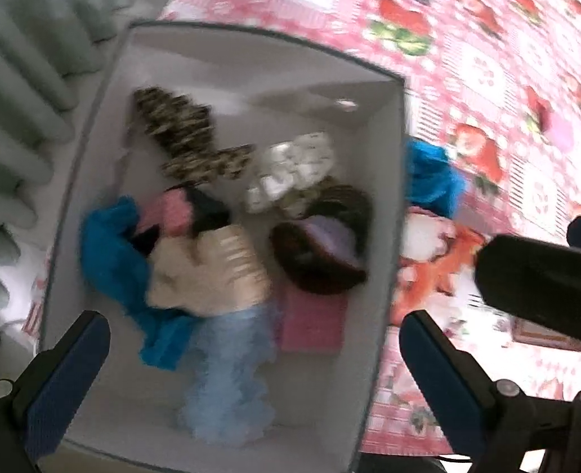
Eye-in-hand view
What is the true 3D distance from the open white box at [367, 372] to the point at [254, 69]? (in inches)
Looks like 9.0 in.
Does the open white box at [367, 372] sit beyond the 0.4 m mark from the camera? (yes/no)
no
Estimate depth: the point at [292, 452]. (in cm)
Around 21.6 cm.
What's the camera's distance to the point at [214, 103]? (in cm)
Looks like 28.4 cm.
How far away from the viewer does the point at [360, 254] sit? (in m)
Its depth is about 0.240 m.
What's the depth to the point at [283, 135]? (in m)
The point at [283, 135] sits about 0.294 m away.
